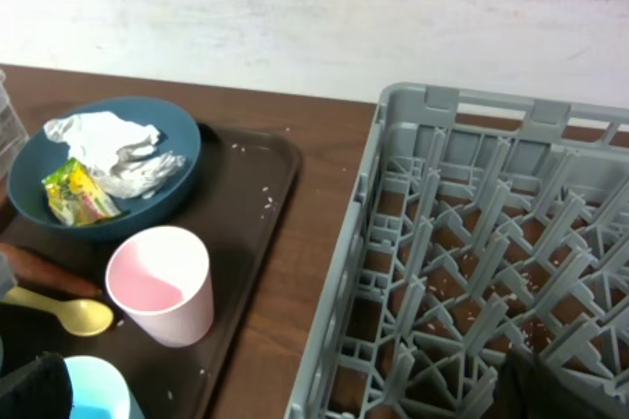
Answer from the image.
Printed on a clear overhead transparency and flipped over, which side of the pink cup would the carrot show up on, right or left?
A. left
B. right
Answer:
B.
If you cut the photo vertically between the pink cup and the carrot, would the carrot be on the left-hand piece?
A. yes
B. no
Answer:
A.
